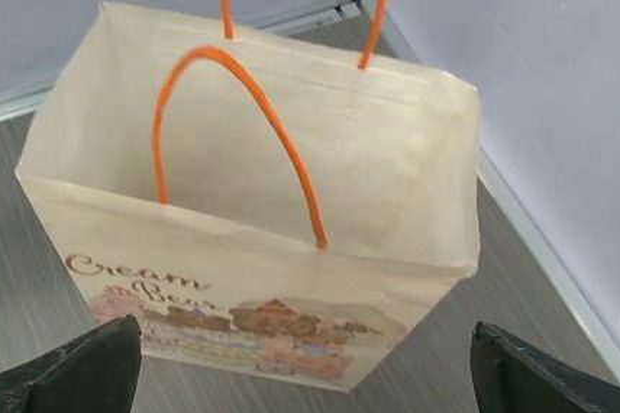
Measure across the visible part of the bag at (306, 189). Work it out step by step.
Physical size ≈ 21.7 cm
Opposite edges: (23, 189), (475, 189)
Size in pixels = 475 − 23 = 452 px
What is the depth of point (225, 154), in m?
0.41
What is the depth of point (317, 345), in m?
0.40
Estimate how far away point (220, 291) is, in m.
0.33
